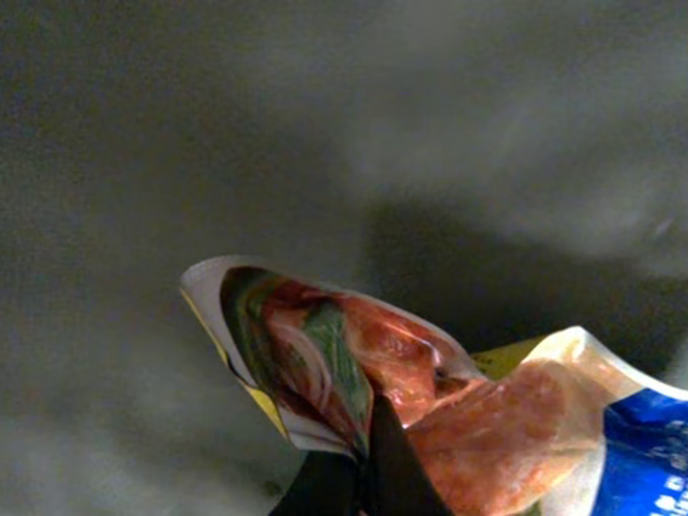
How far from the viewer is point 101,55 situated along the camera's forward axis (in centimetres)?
9.3

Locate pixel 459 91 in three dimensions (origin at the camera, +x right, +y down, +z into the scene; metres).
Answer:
(0.024, -0.035, 0.096)

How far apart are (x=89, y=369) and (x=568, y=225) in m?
0.117

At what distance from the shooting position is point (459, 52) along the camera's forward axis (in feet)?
0.307

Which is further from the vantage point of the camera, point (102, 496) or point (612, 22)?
point (102, 496)

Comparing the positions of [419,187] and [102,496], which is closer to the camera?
[419,187]

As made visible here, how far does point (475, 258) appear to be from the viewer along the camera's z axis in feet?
0.348

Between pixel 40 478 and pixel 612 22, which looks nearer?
pixel 612 22

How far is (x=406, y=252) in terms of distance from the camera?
0.105m

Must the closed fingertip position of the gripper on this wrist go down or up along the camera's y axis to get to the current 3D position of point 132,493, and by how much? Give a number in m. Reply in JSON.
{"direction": "down", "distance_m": 0.027}

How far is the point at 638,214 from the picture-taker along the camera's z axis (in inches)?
4.06

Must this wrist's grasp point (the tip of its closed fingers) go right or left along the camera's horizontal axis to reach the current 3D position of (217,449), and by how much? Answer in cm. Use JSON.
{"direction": "left", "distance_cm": 3.6}

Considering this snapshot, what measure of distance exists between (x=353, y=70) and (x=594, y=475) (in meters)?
0.107

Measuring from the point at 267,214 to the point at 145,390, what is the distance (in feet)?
0.174

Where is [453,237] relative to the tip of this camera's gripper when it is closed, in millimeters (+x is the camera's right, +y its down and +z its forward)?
(21, -39, 9)

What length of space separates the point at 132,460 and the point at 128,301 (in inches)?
1.70

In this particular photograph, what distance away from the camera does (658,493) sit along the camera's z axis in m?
0.106

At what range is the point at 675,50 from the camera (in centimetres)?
9.3

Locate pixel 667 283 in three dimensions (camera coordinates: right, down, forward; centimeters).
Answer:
(7.8, 0.6, 10.8)

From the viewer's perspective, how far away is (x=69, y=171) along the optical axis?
100 millimetres

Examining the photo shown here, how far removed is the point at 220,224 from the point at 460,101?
5.8cm

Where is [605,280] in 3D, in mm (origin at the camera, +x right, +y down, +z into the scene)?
(62, 5, 107)

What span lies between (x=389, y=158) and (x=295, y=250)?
0.094 ft

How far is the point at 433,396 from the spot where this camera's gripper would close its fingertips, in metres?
0.017

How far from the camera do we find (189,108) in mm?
96
